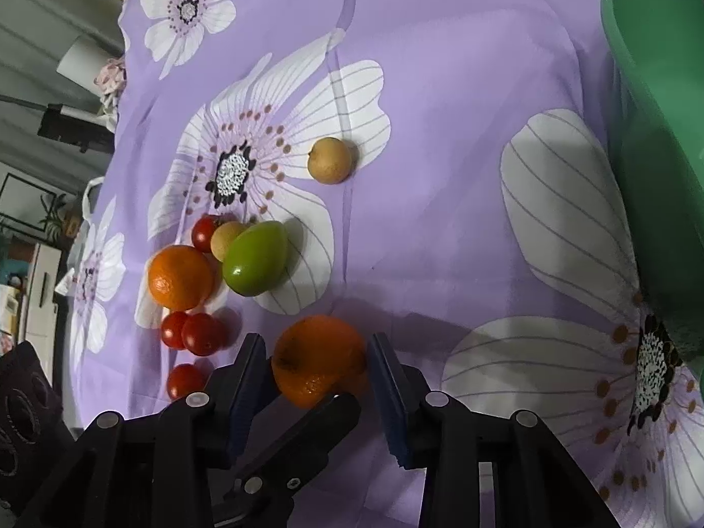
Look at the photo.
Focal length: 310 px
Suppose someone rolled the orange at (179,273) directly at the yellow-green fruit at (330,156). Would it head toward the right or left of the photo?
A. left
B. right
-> B. right
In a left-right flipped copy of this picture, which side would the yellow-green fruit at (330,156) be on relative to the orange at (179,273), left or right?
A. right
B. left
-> B. left
